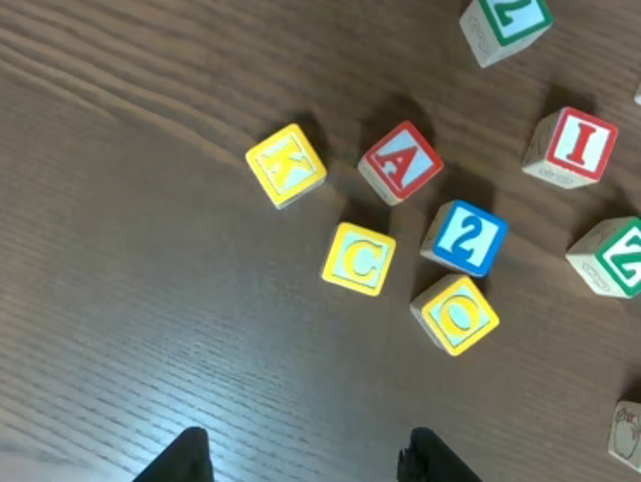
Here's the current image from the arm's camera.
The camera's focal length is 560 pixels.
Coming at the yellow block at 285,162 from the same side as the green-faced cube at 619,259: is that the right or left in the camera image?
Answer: Right
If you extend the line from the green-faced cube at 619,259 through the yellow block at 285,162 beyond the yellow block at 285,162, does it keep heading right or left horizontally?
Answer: Left
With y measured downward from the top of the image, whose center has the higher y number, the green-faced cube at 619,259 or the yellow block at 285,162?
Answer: The green-faced cube
